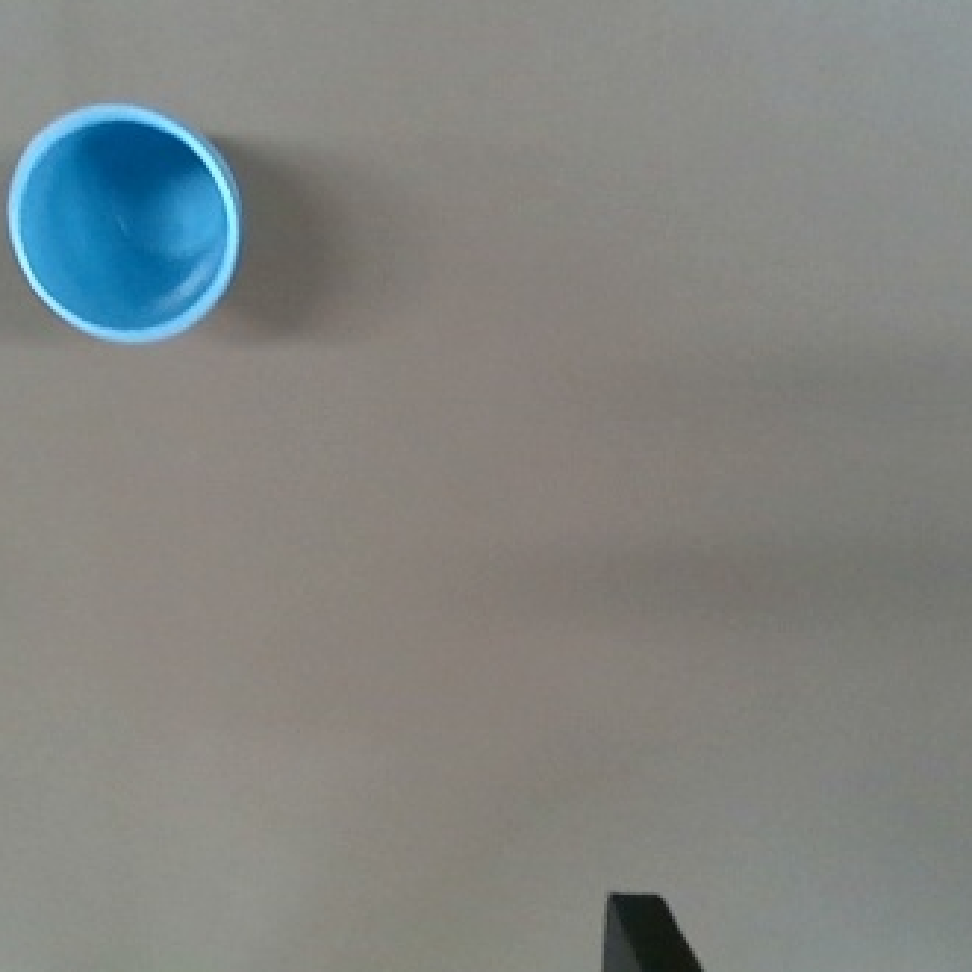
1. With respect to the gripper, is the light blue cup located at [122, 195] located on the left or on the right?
left
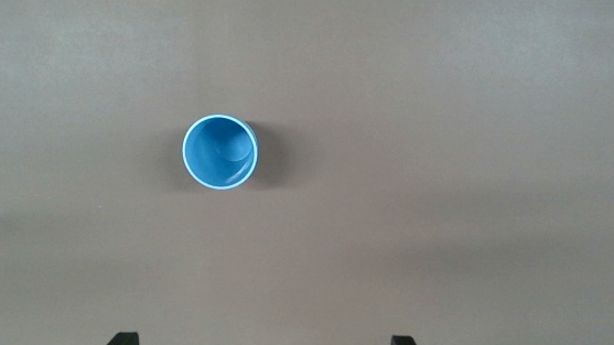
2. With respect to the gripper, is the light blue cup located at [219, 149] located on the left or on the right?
left
